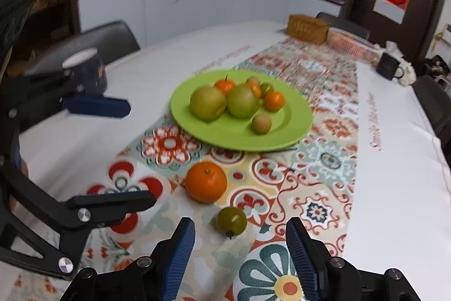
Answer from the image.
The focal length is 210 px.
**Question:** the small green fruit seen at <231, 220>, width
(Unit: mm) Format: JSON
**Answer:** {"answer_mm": 29}

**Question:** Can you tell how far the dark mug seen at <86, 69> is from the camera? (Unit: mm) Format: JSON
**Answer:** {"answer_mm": 267}

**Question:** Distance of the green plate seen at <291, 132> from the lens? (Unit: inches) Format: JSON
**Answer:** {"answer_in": 11.0}

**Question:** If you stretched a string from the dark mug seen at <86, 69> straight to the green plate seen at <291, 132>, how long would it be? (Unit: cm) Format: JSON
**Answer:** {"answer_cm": 36.5}

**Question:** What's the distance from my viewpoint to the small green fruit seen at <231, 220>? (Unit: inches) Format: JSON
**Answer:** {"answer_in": 7.1}

